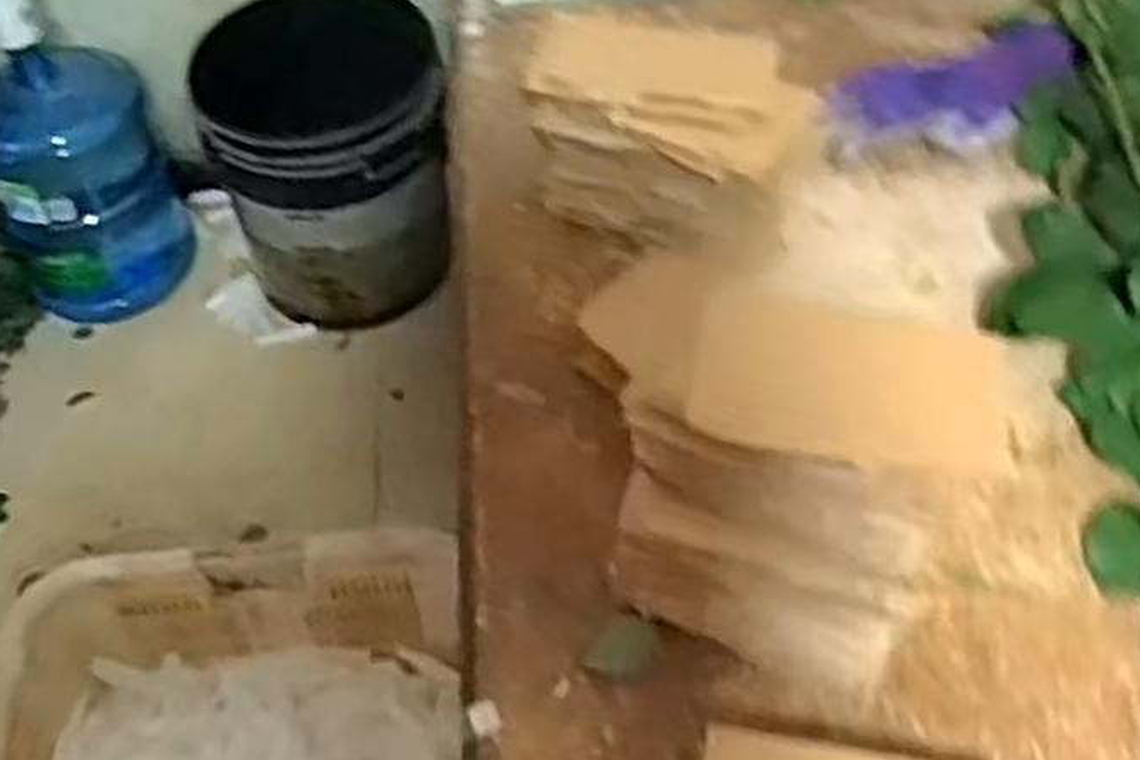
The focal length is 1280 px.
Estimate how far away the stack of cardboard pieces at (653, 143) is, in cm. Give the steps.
Edges: (528, 112), (820, 112)
Actual size ≈ 19.5 cm
Apparent size = 820 − 528 = 292 px
Depth = focal length × actual size / apparent size = 1280 × 19.5 / 292 = 85.5 cm
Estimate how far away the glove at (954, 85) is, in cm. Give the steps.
Edges: (832, 137), (1075, 61)
Actual size ≈ 19.3 cm
Apparent size = √((1075 − 832)² + (137 − 61)²) = 255 px
Depth = focal length × actual size / apparent size = 1280 × 19.3 / 255 = 96.9 cm
